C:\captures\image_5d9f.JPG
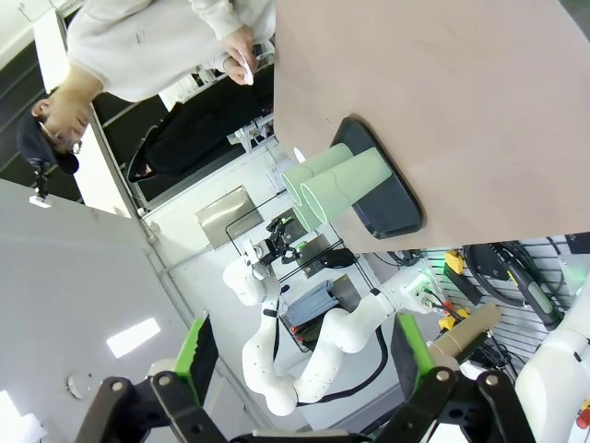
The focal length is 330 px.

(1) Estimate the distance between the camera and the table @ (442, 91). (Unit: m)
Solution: 0.36
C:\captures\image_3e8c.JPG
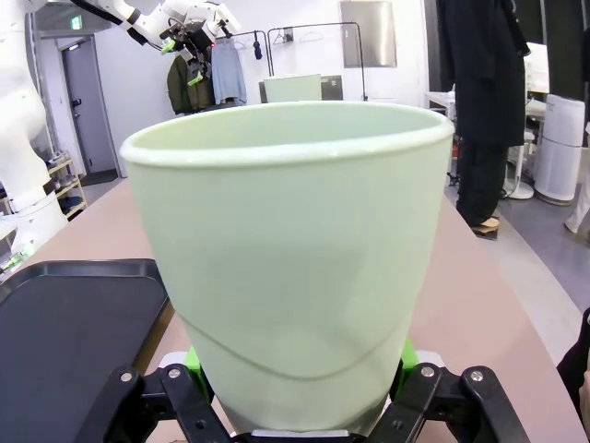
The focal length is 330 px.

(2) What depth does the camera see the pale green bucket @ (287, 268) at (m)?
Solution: 0.06
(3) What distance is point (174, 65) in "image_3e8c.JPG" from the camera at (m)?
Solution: 3.23
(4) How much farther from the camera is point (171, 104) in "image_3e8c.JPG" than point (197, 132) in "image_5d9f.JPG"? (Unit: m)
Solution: 1.12
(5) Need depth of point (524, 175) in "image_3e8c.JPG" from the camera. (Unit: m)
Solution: 2.63
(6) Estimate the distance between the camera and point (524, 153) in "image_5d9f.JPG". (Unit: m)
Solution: 0.29
